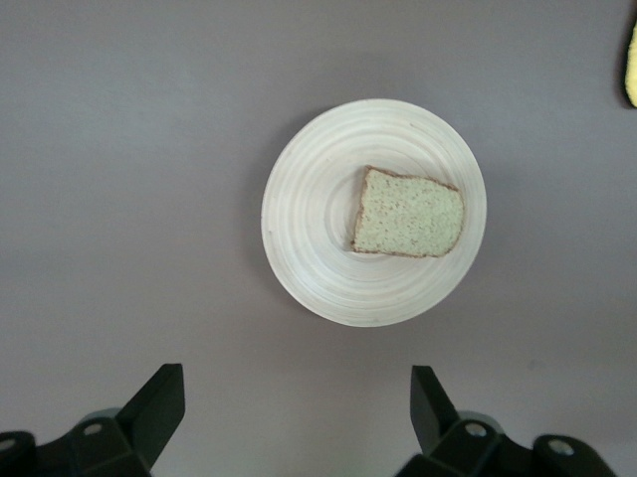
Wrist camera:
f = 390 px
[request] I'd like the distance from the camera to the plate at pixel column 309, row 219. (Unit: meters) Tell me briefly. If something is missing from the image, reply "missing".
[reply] From the lens, the plate at pixel column 309, row 219 is about 0.519 m away.
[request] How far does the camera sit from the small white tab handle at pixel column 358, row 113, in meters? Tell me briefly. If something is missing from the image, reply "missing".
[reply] missing
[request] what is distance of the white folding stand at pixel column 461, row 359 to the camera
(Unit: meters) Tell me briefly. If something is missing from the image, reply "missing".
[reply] missing
